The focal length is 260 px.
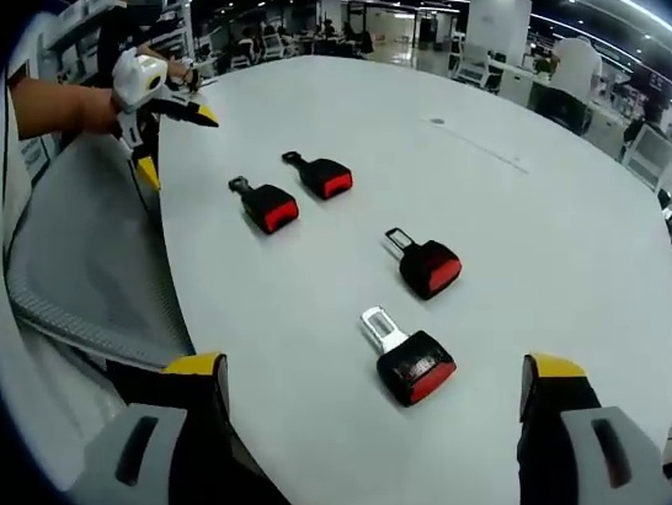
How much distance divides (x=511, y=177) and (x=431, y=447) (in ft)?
1.506

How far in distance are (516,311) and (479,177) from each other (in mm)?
264

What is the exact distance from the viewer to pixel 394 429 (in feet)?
0.545

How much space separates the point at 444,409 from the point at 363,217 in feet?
0.800

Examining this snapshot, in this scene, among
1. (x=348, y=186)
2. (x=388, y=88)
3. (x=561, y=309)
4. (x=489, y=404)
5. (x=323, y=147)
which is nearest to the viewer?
(x=489, y=404)

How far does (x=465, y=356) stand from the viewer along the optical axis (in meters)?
0.200

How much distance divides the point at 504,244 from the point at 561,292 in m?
0.102

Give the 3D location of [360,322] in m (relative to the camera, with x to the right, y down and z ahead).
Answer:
(0.022, 0.065, 0.236)

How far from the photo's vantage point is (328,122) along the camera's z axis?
0.544 meters

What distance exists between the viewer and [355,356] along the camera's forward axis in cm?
21.3

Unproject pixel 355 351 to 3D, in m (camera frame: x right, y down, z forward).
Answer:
(0.015, 0.087, 0.216)

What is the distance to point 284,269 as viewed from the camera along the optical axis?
0.284 m

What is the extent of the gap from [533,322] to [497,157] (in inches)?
15.46

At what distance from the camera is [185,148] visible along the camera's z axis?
21.84 inches

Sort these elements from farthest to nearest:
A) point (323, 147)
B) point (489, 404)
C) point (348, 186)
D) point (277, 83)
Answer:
point (277, 83)
point (323, 147)
point (348, 186)
point (489, 404)

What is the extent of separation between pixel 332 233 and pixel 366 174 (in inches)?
5.61

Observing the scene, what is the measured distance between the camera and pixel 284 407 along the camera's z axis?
18.6 cm

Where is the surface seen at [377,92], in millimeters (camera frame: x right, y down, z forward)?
(116, -492, 690)

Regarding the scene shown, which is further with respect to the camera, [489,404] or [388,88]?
[388,88]

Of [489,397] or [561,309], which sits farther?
[561,309]

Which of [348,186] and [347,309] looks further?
[348,186]

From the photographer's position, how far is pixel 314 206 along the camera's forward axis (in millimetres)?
355

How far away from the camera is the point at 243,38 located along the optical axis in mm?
2785
